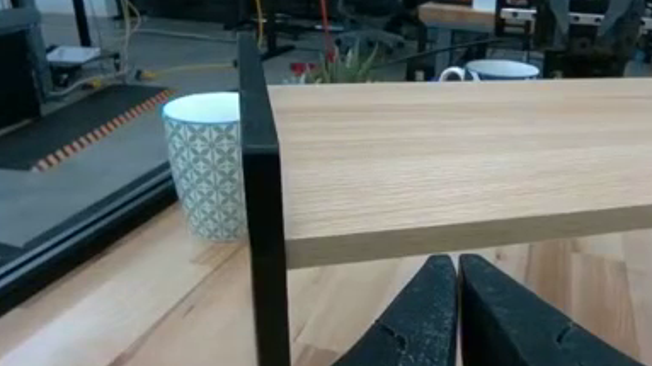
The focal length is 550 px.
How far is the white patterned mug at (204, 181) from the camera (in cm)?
46.7
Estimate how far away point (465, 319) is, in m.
0.09
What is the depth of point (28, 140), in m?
2.63
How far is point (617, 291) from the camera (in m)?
0.43
